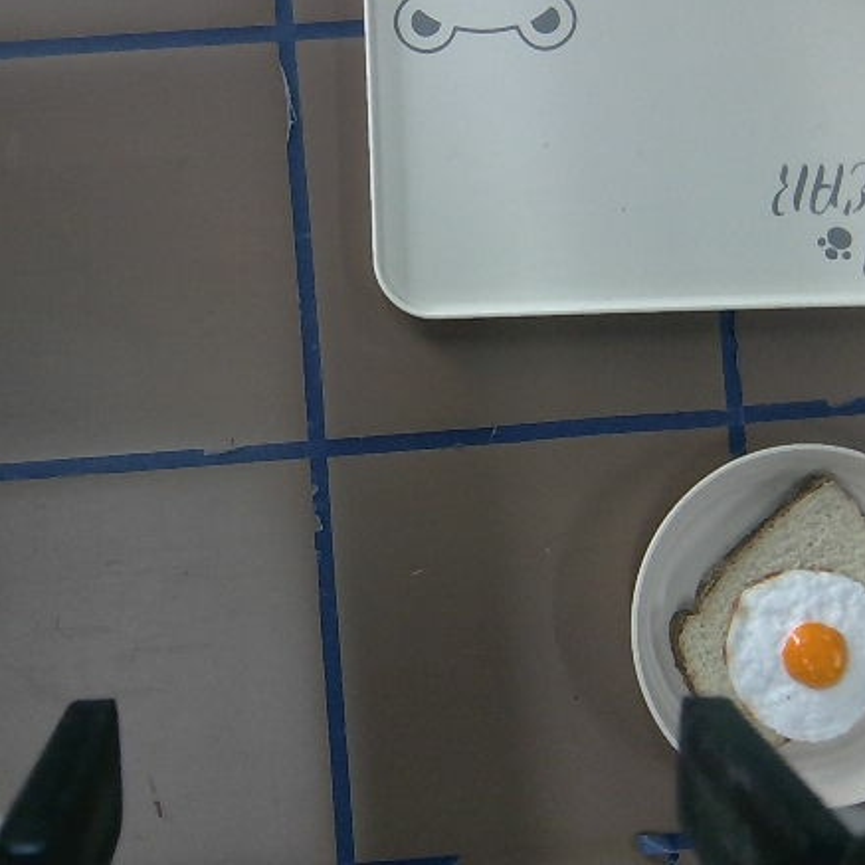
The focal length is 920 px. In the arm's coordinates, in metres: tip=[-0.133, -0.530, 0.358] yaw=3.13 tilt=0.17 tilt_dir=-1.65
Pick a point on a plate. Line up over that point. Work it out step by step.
Plate: pixel (664, 588)
Going straight down, the gripper lands at: (341, 533)
Error right in the image ≈ 0.179 m
Error up in the image ≈ -0.034 m
Image right, in the arm's axes = (cos(yaw), sin(yaw)) = (cos(3.13), sin(3.13)) = (-1.000, 0.012)
Image up, in the arm's axes = (-sin(yaw), cos(yaw)) = (-0.012, -1.000)
Move = error right * image right + error up * image up = 0.179 * (-1.000, 0.012) + (-0.034) * (-0.012, -1.000) = (-0.179, 0.036) m
Goal = tip + move = (-0.133, -0.530) + (-0.179, 0.036) = (-0.312, -0.494) m
Distance to move = sqrt((-0.179)^2 + 0.036^2) = 0.183 m
Lined up before the move (within 0.02 m)? 0.183 >= 0.02, so no
